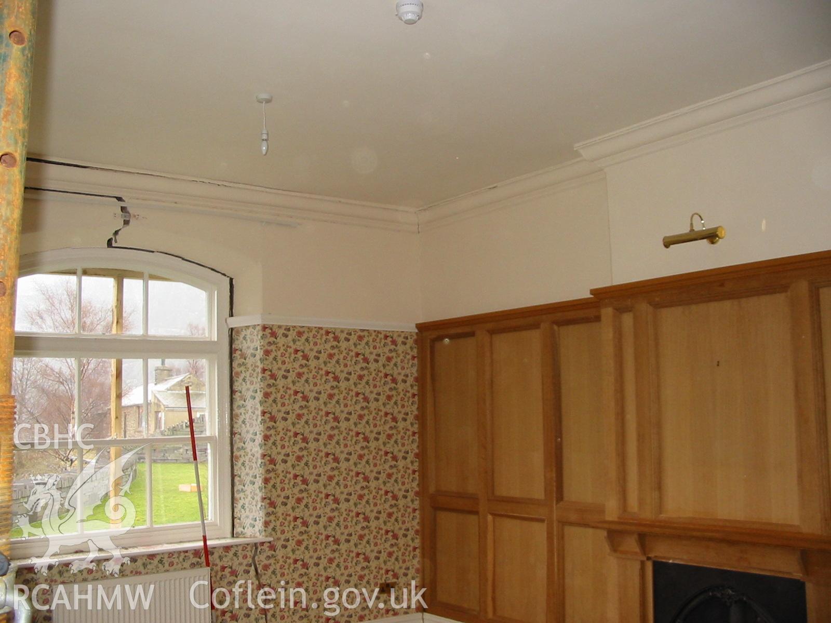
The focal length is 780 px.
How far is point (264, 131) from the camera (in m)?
3.69
